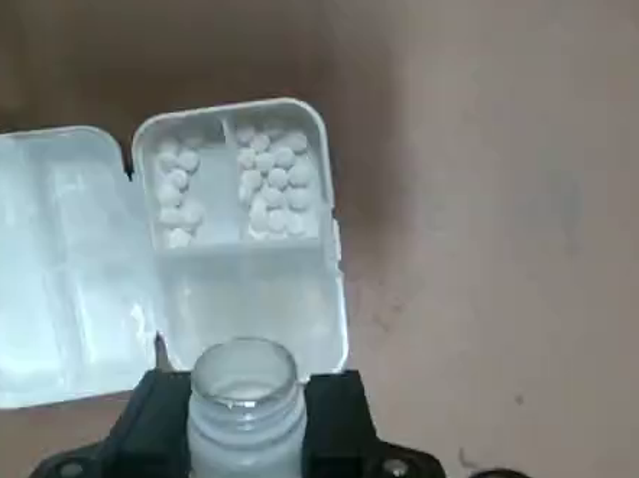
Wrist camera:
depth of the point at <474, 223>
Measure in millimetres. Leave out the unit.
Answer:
230
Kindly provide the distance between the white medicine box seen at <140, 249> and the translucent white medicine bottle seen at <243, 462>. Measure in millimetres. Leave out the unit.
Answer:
123
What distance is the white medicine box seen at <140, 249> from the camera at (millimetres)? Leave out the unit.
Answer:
218
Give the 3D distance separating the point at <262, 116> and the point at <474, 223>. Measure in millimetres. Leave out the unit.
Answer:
96
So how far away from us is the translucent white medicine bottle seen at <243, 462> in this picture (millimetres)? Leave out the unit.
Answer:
116
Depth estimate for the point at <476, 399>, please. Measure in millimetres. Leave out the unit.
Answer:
250
